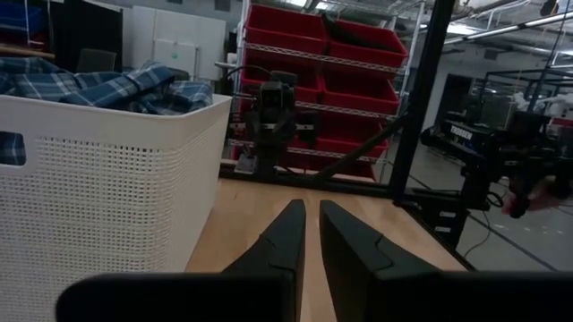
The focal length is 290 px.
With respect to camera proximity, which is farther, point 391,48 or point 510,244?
point 510,244

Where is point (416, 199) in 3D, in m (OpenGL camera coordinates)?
(0.360, -0.102, -0.812)

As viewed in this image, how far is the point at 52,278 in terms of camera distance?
0.246m

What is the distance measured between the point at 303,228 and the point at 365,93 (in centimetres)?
221.8

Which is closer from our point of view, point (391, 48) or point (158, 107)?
point (158, 107)

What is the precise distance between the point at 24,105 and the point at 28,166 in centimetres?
4.6

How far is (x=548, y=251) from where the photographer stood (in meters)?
2.664

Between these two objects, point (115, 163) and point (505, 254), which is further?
point (505, 254)

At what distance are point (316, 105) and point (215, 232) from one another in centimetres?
166.9

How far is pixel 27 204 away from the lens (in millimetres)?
221

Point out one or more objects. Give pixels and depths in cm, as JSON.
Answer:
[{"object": "plaid shirt", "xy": [98, 88], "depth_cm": 24.7}]

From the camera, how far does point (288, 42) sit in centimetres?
188.0

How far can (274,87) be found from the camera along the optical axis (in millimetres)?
590

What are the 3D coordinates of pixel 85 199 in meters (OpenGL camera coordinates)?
(-0.158, -0.028, -0.223)

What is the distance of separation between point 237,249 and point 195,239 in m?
0.068

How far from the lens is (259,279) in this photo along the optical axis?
3.5 centimetres

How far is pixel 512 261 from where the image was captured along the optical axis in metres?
2.380

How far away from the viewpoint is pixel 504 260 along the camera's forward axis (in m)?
2.378
